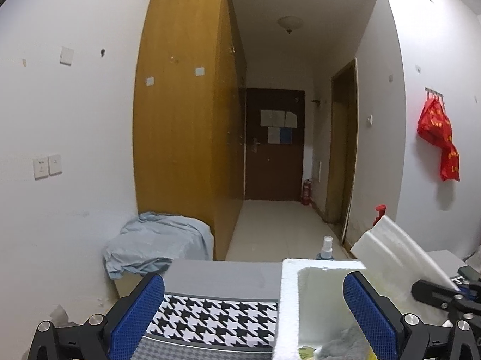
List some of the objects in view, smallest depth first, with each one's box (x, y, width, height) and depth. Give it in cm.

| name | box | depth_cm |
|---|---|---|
| light blue cloth | [104, 212, 110, 67] | 113.1 |
| brown door | [325, 60, 33, 184] | 249.6 |
| brown door | [245, 89, 60, 112] | 361.2 |
| red fire extinguisher | [301, 179, 11, 27] | 372.9 |

